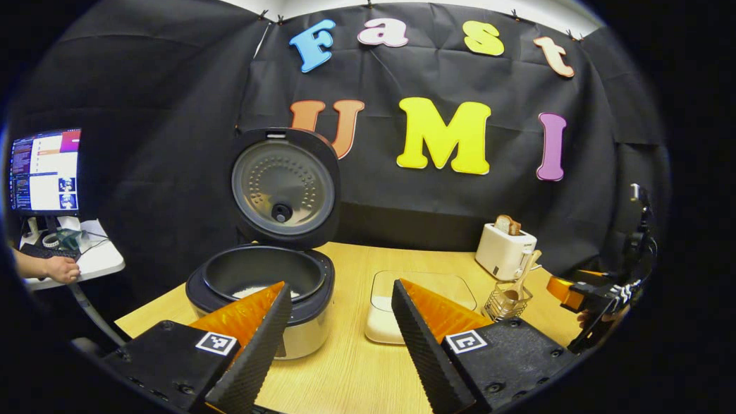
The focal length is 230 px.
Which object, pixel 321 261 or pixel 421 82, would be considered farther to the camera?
pixel 421 82

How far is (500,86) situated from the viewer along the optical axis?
60.8 cm

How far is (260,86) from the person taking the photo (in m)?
0.792

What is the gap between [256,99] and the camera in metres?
0.800

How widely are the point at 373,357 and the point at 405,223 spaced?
1.846ft

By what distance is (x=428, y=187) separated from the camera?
29.55 inches

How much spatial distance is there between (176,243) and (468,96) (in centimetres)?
132.9

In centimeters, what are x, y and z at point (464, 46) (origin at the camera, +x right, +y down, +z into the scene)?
(40.9, -69.5, 59.7)

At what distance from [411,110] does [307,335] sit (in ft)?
2.529

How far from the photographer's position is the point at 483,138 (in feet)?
2.190

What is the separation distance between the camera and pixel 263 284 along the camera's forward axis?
35.7cm

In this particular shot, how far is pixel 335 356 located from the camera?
0.277 meters

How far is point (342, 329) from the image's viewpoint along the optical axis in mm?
352

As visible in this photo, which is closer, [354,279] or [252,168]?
[252,168]

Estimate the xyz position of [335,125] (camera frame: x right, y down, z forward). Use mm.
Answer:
(-118, -343, 781)

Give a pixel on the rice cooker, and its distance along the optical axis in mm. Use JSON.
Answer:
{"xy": [306, 338], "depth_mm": 218}

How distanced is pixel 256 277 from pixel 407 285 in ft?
1.051

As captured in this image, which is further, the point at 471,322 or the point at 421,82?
the point at 421,82
